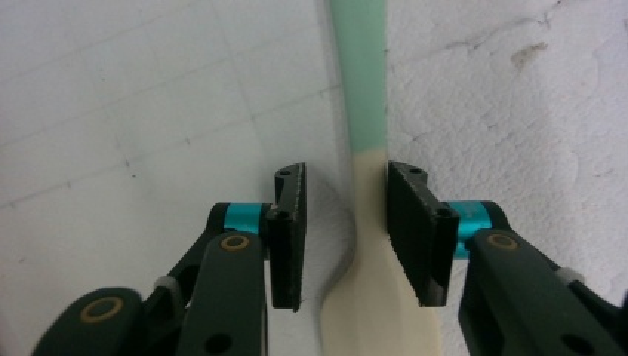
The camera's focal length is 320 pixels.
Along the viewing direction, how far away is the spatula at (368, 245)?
10.9 centimetres
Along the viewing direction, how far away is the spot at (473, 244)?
6.6 centimetres
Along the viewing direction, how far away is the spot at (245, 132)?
10.8 centimetres
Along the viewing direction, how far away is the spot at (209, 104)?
10.7 centimetres
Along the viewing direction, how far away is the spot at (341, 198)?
10.9 centimetres
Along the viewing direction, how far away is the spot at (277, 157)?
10.9 centimetres
